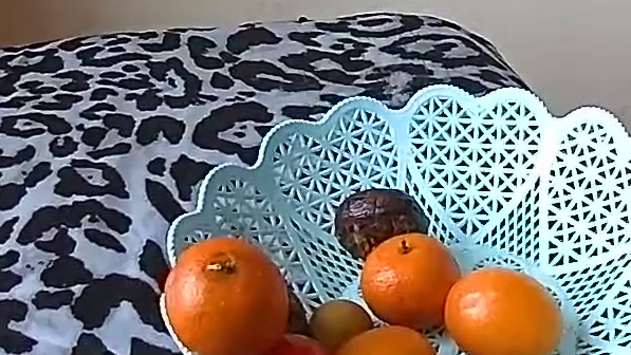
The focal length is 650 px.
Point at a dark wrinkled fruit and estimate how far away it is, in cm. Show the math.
Location: (378, 221)
Edges: (336, 236), (414, 202)
Size in pixels = √((414 - 336)² + (236 - 202)²) = 85 px
Actual size ≈ 3.7 cm
Distance from the camera = focal length · actual size / size in pixels = 650 · 3.7 / 85 = 28.3 cm
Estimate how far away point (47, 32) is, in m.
1.105
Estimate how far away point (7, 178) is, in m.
0.370
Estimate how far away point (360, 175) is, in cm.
32.3
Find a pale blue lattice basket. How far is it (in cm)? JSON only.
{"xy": [600, 172], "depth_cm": 29.7}
